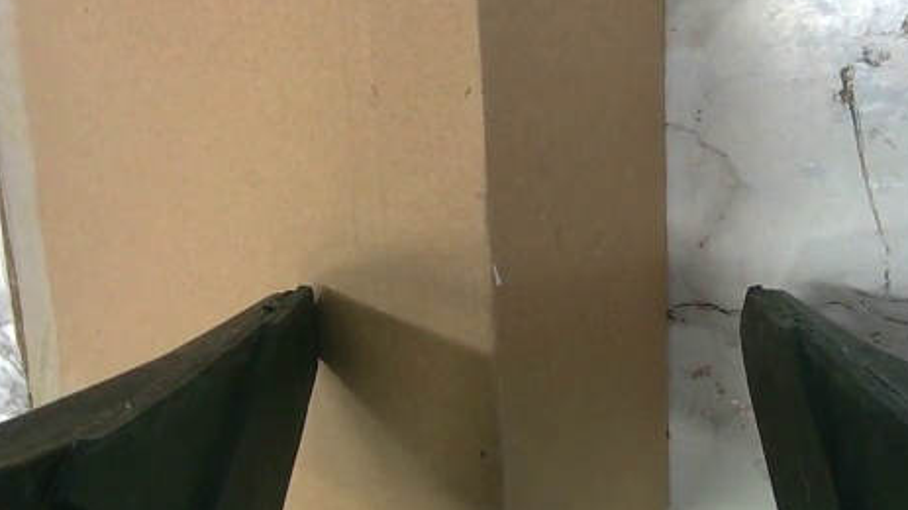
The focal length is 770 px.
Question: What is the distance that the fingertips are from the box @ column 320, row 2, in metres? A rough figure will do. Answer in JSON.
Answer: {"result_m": 0.07}

